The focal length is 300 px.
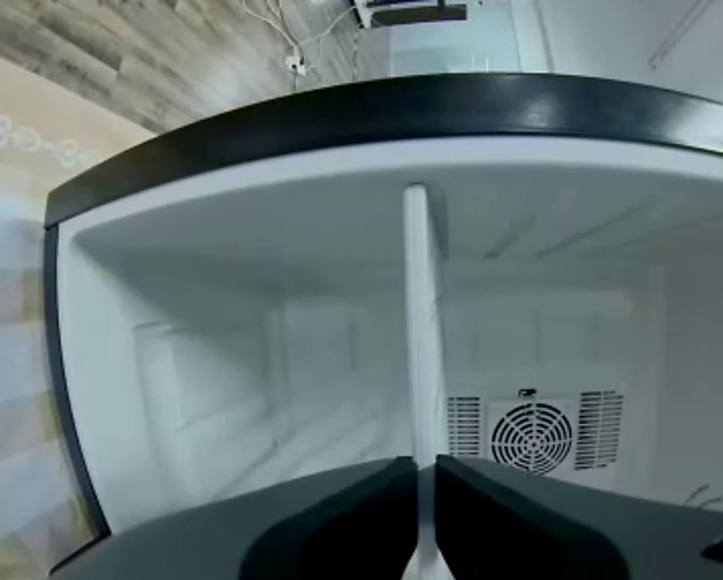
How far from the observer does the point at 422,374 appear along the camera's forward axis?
9.8 centimetres

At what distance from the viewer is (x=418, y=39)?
302.7cm

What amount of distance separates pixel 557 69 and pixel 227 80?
332.4 centimetres

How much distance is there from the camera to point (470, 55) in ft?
9.27

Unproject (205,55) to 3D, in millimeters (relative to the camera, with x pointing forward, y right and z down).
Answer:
(1178, -749, -1053)

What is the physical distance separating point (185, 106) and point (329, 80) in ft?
5.41

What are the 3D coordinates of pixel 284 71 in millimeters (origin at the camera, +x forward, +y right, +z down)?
(1774, -542, -1398)

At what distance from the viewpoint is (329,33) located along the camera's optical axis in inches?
90.91

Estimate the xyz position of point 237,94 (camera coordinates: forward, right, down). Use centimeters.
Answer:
(141.7, -66.0, -98.9)

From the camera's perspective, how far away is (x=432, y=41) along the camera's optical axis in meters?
2.97

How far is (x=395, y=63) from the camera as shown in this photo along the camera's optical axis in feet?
10.29

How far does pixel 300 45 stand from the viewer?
191.4cm

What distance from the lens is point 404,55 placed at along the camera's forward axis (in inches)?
121.96

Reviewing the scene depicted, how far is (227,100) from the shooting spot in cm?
136.1
